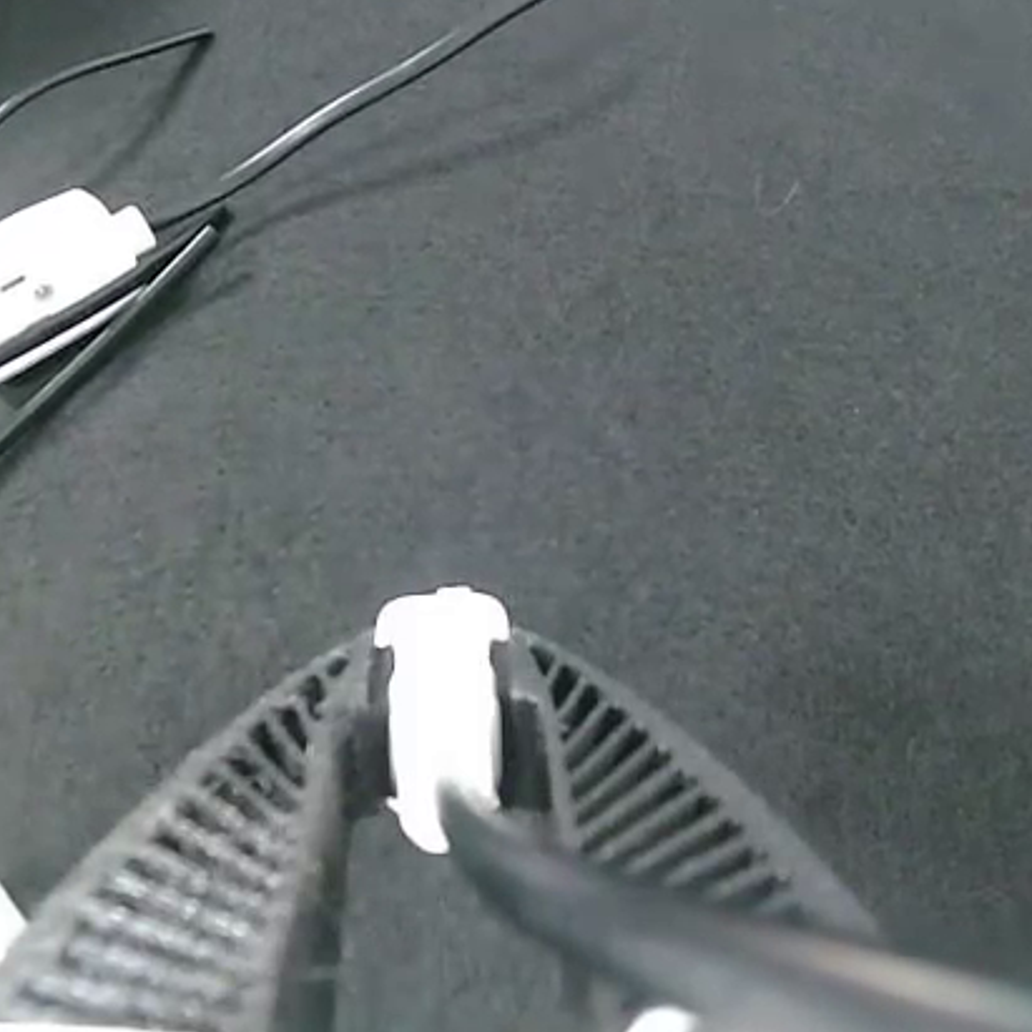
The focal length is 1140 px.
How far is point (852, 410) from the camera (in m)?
0.239
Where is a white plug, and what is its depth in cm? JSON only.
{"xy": [61, 247], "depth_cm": 27.9}
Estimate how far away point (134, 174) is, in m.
0.324
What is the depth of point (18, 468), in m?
0.272
